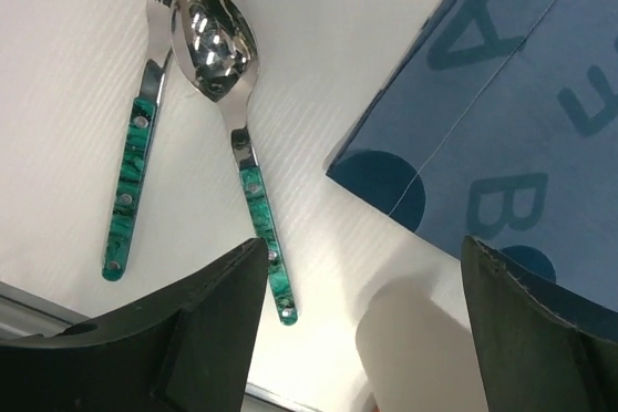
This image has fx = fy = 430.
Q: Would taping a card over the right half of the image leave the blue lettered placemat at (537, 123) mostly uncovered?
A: No
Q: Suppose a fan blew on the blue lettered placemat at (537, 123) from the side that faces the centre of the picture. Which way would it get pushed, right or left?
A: Right
